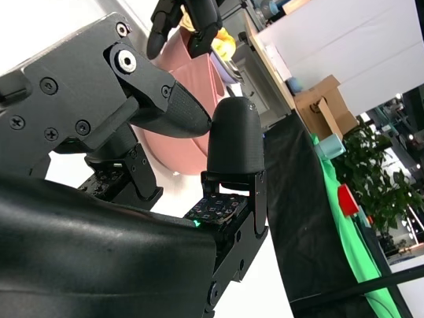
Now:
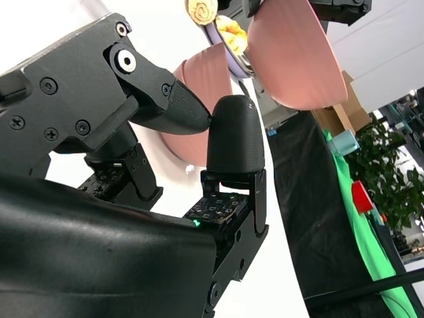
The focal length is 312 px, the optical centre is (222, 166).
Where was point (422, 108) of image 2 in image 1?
[408, 111]
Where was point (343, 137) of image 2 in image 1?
[330, 141]
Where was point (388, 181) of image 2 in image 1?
[375, 183]
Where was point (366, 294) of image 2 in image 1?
[352, 296]
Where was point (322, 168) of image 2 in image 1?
[309, 172]
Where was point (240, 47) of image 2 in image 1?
[227, 53]
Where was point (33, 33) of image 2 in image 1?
[18, 46]
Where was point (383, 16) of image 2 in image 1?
[368, 22]
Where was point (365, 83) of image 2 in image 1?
[352, 87]
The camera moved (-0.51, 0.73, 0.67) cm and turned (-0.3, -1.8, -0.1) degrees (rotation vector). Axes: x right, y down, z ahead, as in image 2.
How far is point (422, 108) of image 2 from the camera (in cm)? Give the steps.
Match in image 1: (408, 111)
Lens distortion: small
Corrected for the turn = (408, 111) rotated by (0.3, 1.8, 0.1) degrees = (422, 109)
Parallax in y = 109 - 108 = 1 px, too small to triangulate
Estimated depth ≈ 484.8 cm
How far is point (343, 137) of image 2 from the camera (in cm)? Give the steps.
Match in image 1: (330, 141)
Lens distortion: small
Corrected for the turn = (330, 141) rotated by (0.3, 1.8, 0.1) degrees = (341, 139)
Parallax in x = 341 - 343 = -2 px, too small to triangulate
Estimated depth ≈ 106.2 cm
